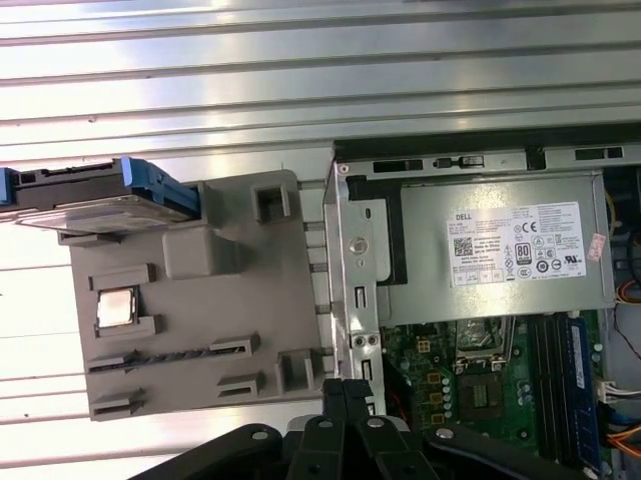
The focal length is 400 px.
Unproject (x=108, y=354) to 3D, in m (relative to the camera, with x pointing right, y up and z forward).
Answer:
(-0.191, -0.099, 0.358)

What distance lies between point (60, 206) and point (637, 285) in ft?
1.364

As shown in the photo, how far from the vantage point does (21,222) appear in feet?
0.796

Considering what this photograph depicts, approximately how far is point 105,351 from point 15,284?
111 millimetres

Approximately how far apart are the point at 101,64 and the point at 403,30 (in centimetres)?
29.6

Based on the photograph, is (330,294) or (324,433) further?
(330,294)

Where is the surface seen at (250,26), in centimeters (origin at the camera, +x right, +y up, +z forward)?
(-6.7, 21.5, 38.5)

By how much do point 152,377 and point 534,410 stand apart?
0.351 metres

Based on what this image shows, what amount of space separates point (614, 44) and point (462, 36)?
0.154 meters

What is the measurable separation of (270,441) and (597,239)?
0.215 meters

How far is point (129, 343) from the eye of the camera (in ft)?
1.185

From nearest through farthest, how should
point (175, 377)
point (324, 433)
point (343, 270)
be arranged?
point (324, 433) < point (343, 270) < point (175, 377)

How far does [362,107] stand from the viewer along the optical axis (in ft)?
1.262

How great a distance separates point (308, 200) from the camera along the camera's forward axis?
38.0 cm

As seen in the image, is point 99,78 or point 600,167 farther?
point 99,78

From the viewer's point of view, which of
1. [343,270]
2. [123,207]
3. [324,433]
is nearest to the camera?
[324,433]

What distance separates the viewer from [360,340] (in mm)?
205

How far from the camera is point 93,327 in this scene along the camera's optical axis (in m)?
0.357

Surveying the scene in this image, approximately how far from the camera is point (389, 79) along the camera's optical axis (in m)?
0.386

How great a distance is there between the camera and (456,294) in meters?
0.221

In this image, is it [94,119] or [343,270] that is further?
[94,119]

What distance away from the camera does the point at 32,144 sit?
1.241ft

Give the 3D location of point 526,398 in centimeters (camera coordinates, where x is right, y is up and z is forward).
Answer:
(18.6, -13.7, 35.3)
